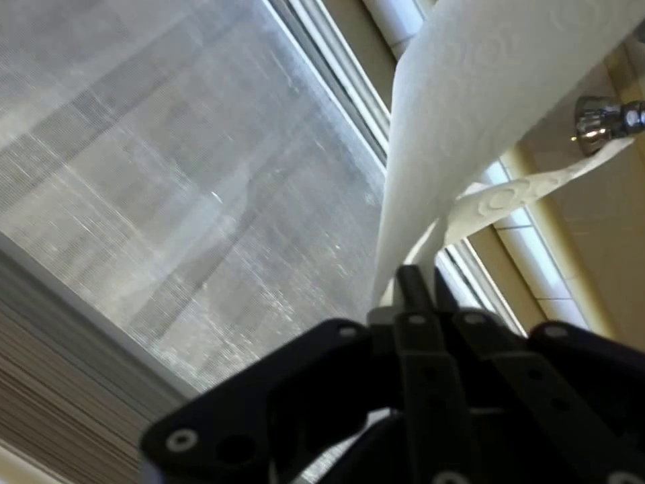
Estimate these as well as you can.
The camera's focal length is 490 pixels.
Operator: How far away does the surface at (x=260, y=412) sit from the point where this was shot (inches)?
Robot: 3.6 in
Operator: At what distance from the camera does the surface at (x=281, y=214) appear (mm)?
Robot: 456 mm
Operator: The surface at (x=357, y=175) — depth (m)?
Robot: 0.508 m
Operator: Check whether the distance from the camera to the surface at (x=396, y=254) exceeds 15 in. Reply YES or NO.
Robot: NO
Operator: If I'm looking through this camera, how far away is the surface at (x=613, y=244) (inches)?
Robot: 23.2 in
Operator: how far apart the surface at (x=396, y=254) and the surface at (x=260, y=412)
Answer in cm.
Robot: 8.8 cm
